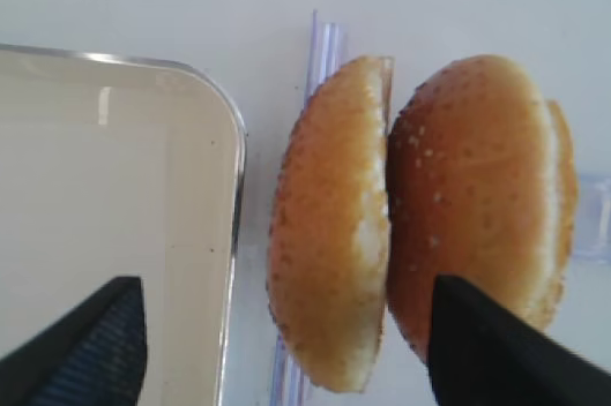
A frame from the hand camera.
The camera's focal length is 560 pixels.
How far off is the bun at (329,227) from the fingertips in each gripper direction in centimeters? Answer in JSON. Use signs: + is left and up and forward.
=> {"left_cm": -1.0, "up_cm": 1.6, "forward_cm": 1.0}
